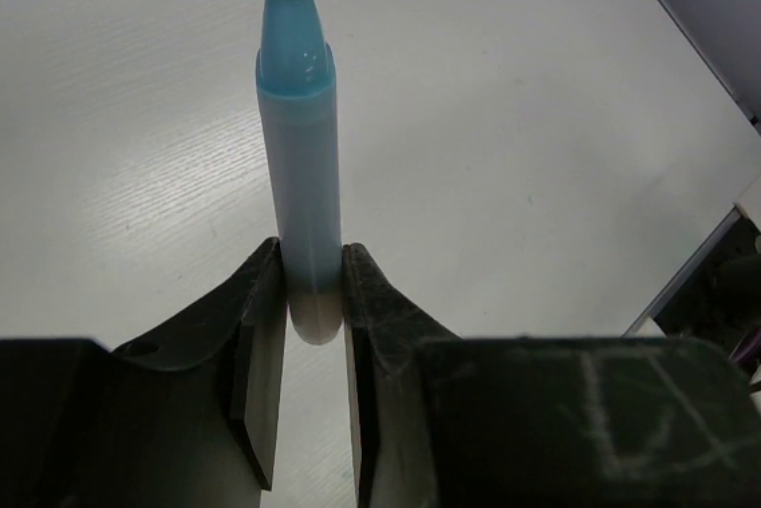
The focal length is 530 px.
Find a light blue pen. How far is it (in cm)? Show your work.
Pixel: (295, 69)
Edge pixels: (263, 127), (335, 125)
Span in pixels = √((335 - 263)² + (127 - 125)²) = 72 px
True span ≈ 1.3 cm
Distance = focal length × true span / span in pixels = 530 × 1.3 / 72 = 9.6 cm
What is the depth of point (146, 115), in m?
0.370
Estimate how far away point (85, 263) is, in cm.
32.5
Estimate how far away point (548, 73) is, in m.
0.530
